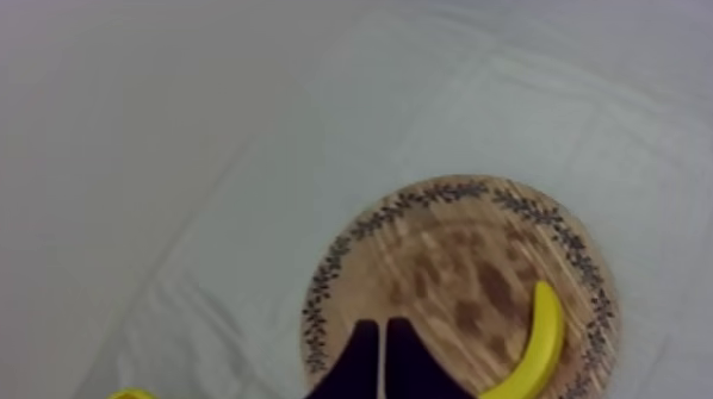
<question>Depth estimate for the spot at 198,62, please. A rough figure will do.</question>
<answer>~51cm</answer>
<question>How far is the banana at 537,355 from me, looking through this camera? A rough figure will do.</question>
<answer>~36cm</answer>
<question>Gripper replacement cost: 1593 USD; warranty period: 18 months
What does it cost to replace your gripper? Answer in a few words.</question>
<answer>1593 USD</answer>
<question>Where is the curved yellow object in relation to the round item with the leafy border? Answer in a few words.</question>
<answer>On top of it</answer>
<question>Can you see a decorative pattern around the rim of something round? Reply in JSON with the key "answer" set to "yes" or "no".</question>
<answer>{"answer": "yes"}</answer>
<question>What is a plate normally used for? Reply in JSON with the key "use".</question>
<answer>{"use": "holding or serving food"}</answer>
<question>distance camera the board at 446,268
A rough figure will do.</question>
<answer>~46cm</answer>
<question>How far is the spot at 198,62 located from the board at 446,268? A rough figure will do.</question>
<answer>~36cm</answer>
